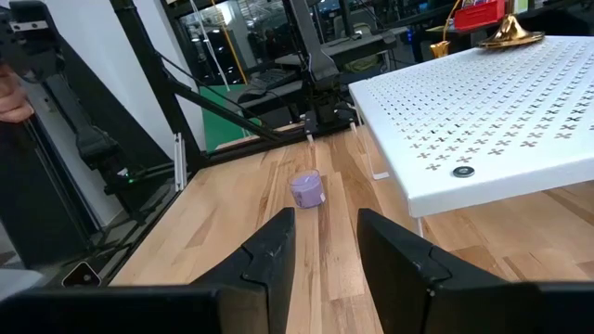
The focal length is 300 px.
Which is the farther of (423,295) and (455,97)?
(455,97)

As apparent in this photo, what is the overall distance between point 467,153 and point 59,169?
345.8cm

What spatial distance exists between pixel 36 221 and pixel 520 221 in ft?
11.206

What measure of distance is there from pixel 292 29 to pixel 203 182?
0.405 meters

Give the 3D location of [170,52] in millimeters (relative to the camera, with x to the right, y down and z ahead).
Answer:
(-1523, -1330, 3433)

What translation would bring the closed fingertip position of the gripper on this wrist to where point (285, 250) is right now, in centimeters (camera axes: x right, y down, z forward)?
(-1.5, 0.2, -3.3)

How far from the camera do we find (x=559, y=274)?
25.1 cm

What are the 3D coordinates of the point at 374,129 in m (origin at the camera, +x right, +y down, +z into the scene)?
(0.057, -0.031, 0.238)

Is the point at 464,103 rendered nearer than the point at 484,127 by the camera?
No

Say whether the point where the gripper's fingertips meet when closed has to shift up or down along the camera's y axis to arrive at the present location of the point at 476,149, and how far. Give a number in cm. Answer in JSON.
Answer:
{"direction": "up", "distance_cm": 2.9}

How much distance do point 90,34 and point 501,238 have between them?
159.38 inches

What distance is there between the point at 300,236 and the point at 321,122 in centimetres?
40.6

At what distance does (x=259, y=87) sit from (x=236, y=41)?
259.6cm

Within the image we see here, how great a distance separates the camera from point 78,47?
3.170m

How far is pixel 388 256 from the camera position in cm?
7.8

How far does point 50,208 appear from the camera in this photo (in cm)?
258.9

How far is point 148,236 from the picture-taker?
545 millimetres

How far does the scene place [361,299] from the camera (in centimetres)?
28.8

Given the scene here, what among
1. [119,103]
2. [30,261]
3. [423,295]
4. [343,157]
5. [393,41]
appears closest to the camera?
[423,295]

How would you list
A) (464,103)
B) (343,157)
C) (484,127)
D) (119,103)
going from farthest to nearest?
(119,103), (343,157), (464,103), (484,127)

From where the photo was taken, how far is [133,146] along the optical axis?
321.2 centimetres

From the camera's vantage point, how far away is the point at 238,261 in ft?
0.219

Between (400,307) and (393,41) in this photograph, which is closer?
(400,307)

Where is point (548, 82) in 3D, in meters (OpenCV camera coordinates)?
(0.181, -0.064, 0.220)

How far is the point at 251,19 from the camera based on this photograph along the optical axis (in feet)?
11.202

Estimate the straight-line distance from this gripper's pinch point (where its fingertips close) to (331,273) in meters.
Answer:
0.241

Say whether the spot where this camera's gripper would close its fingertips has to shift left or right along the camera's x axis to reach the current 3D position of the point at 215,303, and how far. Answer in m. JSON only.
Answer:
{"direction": "left", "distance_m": 0.021}
